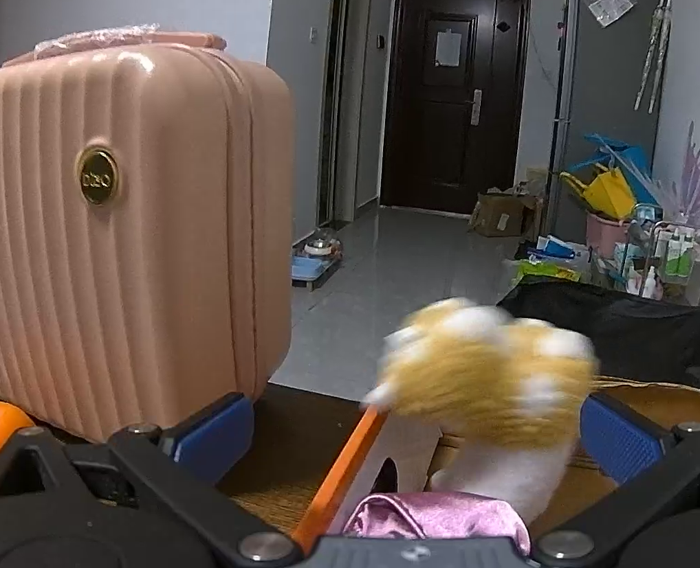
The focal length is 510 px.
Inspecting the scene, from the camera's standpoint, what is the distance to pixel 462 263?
3.15m

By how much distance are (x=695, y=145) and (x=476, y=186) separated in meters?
2.71

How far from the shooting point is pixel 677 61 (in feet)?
6.26

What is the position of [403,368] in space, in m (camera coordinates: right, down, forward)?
(0.022, 0.035, 0.210)

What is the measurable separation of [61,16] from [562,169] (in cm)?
317.3

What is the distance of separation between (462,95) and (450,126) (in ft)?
0.95

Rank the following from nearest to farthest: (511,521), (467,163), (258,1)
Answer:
(511,521)
(258,1)
(467,163)

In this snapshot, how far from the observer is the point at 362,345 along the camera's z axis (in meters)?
2.10

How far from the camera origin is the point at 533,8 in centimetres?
366.8

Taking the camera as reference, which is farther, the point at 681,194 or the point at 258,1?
the point at 258,1

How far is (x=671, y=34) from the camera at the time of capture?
6.585 ft

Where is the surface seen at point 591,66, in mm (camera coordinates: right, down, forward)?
(1212, -1125, 2266)

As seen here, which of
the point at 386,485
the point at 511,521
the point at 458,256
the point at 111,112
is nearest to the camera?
the point at 511,521

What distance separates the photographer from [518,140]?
4.12 m

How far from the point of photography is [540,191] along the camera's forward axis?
12.557ft

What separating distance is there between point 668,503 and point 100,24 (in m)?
3.29

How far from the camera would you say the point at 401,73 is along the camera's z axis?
422.5 centimetres

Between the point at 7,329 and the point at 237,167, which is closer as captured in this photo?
the point at 237,167

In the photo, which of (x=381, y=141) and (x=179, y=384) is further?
(x=381, y=141)

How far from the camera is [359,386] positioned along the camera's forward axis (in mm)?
1814

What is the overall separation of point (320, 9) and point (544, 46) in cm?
207.7

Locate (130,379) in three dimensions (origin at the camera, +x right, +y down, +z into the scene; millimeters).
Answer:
(-114, 49, 246)

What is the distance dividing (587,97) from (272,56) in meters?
1.62
